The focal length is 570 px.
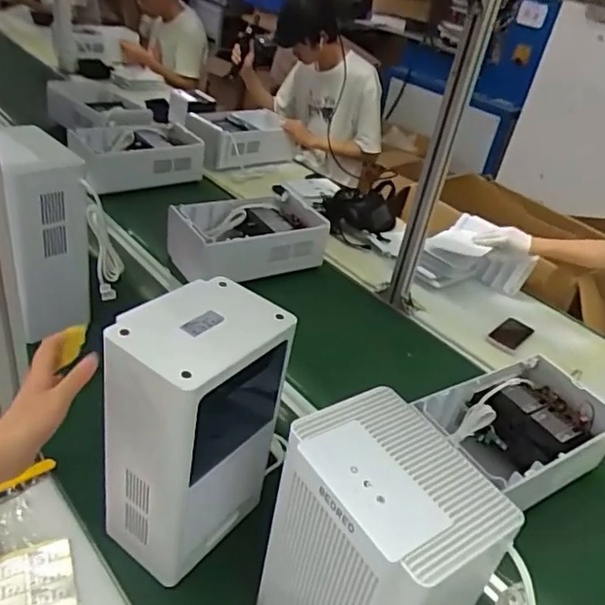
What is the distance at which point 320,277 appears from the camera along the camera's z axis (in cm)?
155.6

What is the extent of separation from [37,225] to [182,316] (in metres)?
0.470

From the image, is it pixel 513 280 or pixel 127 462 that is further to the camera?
pixel 513 280

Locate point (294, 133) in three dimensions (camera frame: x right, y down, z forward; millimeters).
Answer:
(-32, -627, 2108)

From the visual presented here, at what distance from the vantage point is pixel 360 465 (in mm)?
520

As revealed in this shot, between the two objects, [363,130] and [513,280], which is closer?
[513,280]

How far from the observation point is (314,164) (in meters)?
2.154

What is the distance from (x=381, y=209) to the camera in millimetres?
1694

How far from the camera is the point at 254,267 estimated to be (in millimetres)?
1394

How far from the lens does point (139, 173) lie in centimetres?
167.4

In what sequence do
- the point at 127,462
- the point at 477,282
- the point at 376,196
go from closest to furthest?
the point at 127,462, the point at 477,282, the point at 376,196

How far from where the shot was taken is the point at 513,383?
1023 mm

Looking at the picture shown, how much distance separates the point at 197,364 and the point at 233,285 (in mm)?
177

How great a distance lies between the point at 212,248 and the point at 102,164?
0.469 m

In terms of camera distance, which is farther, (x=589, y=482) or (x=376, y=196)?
(x=376, y=196)

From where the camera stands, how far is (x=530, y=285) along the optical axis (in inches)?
61.26

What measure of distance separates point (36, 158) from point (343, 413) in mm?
719

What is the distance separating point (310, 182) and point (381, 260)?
1.414 ft

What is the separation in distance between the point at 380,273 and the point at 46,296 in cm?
82.5

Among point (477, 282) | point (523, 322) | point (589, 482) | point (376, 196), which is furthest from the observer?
point (376, 196)

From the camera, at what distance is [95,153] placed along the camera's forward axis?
5.056 ft

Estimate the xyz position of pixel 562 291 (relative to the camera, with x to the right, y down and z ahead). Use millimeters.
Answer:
(693, -30, 1512)

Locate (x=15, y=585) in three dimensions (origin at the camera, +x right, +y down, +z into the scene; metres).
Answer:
(-0.358, 0.353, 0.707)
